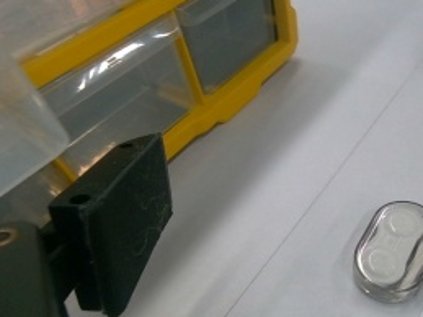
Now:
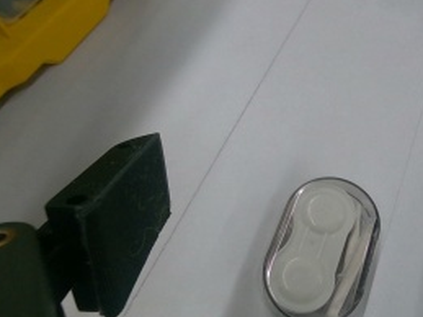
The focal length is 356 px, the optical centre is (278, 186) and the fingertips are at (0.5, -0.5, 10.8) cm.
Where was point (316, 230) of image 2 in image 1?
[394, 234]
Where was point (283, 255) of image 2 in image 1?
[369, 246]
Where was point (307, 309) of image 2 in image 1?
[384, 283]
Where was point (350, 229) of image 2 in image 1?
[420, 236]
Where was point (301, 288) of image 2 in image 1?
[381, 268]
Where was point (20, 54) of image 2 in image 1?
[207, 115]
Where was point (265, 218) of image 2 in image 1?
[357, 226]
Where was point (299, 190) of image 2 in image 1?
[383, 208]
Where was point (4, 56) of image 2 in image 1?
[199, 116]
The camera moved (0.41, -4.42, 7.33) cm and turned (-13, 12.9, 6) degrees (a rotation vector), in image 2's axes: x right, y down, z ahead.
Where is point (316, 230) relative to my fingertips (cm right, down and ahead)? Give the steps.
Same point in image 1: (394, 234)
Lens distortion: small
With the camera's turn undone = (394, 234) rotated by (13, -12.9, -6) degrees = (310, 145)
Shift in y = 145 - 230 = -85 px
Pixels from centre = 145 - 186 = -41 px
Depth = (focal length · move down - pixels from centre · move ahead) / shift = (356 · (-4.42) - (-41) · 7.33) / (-85) = (-1573.52 - (-300.53)) / (-85) = -1272.99 / (-85) = 15.0 cm
Right of the camera = (x - centre x) · depth / focal length = (316 - 278) · 15.0 / 356 = 1.6 cm
Down from the camera = (y - centre y) · depth / focal length = (230 - 186) · 15.0 / 356 = 1.9 cm
From the fingertips = (right, down, depth) - fingertips = (1.6, 1.9, 15.0) - (0.5, -0.5, 10.8) = (1.1, 2.4, 4.2) cm
Would closing now pinch that exact spot? no
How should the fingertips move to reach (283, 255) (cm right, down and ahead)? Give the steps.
Same point in image 1: (369, 246)
Lens distortion: small
With the camera's turn undone = (369, 246) rotated by (13, -12.9, -6) degrees = (288, 159)
Shift in y = 159 - 255 = -96 px
Pixels from centre = 159 - 186 = -27 px
Depth = (focal length · move down - pixels from centre · move ahead) / shift = (356 · (-4.42) - (-27) · 7.33) / (-96) = (-1573.52 - (-197.91)) / (-96) = -1375.61 / (-96) = 14.3 cm
Right of the camera = (x - centre x) · depth / focal length = (283 - 278) · 14.3 / 356 = 0.2 cm
Down from the camera = (y - centre y) · depth / focal length = (255 - 186) · 14.3 / 356 = 2.8 cm
From the fingertips = (right, down, depth) - fingertips = (0.2, 2.8, 14.3) - (0.5, -0.5, 10.8) = (-0.3, 3.3, 3.5) cm
Would closing now pinch that exact spot? no
